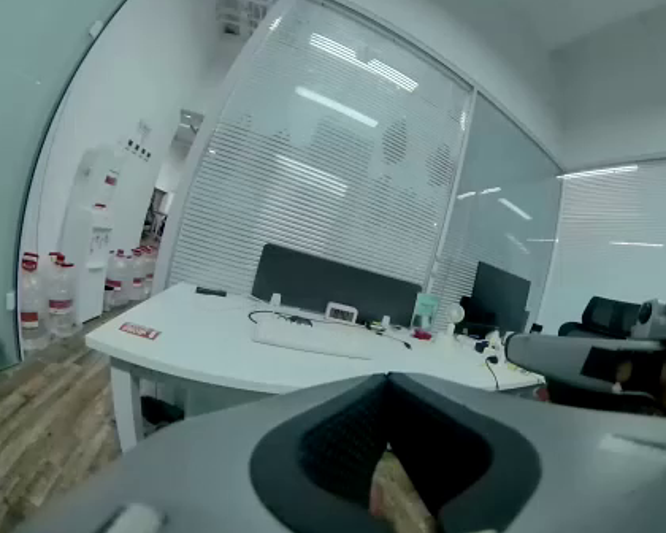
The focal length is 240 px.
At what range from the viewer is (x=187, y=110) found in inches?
85.37

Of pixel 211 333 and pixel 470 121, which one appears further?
pixel 470 121

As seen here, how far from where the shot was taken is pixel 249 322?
0.790m

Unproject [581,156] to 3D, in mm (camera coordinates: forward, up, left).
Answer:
(1325, 1041, -2208)

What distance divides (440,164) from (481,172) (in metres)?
0.344

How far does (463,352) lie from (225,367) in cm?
95.6

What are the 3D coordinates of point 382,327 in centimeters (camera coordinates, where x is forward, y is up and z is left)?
(108.7, -28.9, -22.6)

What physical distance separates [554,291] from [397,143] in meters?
1.804

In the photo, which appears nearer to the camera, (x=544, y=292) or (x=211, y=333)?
(x=211, y=333)

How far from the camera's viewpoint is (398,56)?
43.28 inches

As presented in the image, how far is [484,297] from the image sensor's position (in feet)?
3.852

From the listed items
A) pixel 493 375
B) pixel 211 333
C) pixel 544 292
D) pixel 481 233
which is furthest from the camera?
pixel 544 292

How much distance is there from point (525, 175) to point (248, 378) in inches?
82.58

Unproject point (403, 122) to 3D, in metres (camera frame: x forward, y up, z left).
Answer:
(1.155, 0.798, -0.358)

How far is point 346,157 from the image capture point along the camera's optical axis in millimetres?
1109

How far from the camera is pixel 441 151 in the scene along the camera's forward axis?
122.3 cm

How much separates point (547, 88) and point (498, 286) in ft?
7.107

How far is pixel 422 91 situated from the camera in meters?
1.158

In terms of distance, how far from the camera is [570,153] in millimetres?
1431

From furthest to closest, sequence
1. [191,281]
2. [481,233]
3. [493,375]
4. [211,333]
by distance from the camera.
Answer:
[481,233], [191,281], [493,375], [211,333]

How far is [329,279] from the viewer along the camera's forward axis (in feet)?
3.567

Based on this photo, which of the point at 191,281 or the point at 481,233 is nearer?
the point at 191,281

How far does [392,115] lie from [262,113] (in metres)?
0.668
